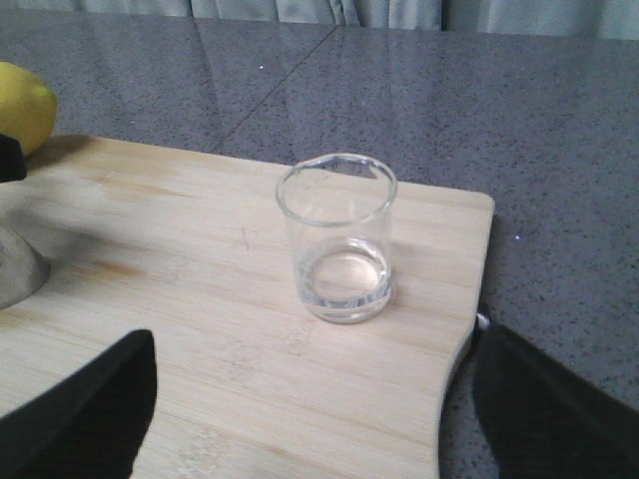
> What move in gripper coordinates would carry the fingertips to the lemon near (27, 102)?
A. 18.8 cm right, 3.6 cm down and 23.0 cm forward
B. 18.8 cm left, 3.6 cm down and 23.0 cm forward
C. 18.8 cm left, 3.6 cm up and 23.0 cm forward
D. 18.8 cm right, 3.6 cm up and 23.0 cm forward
C. 18.8 cm left, 3.6 cm up and 23.0 cm forward
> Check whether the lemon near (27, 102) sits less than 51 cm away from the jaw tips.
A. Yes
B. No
A. Yes
